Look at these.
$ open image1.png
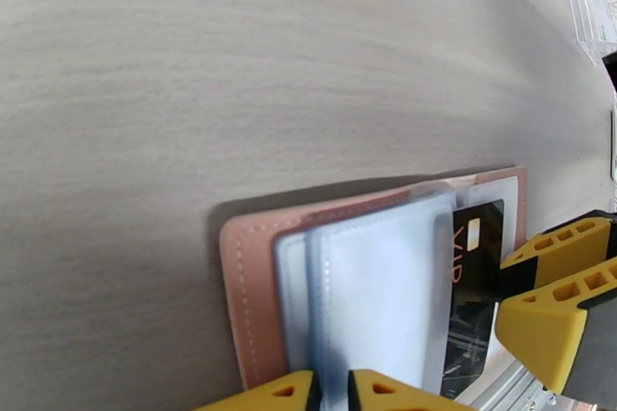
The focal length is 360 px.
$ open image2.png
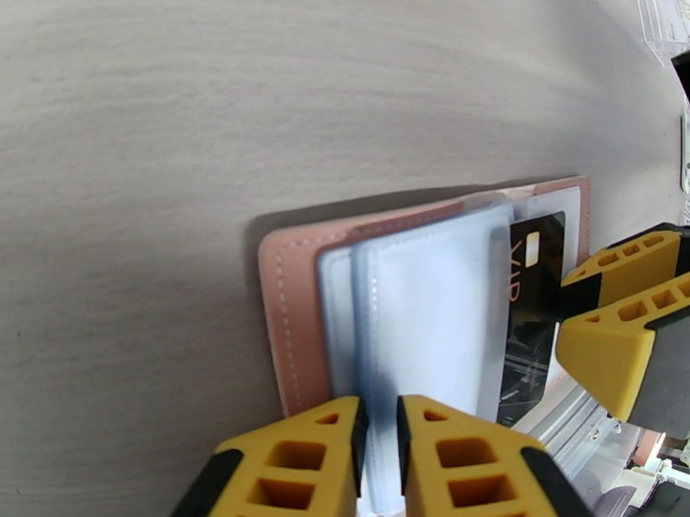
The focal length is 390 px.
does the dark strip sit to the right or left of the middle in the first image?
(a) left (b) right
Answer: b
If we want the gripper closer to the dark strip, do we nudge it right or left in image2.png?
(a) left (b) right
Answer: b
